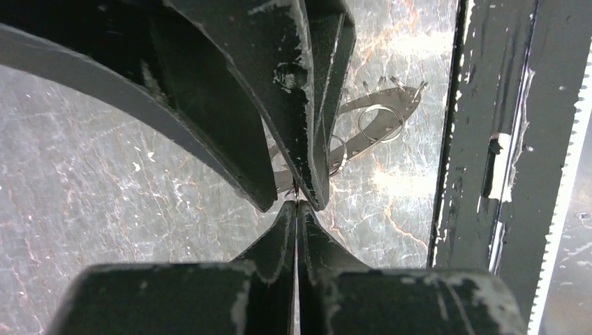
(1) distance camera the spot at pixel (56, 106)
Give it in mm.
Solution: 360
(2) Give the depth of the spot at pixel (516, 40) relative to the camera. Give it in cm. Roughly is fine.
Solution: 29
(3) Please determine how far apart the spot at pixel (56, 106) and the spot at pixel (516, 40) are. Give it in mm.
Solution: 509
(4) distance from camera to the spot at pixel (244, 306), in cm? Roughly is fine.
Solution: 3
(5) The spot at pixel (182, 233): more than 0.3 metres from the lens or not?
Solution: Yep
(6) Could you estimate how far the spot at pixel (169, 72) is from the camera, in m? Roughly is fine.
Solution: 0.08
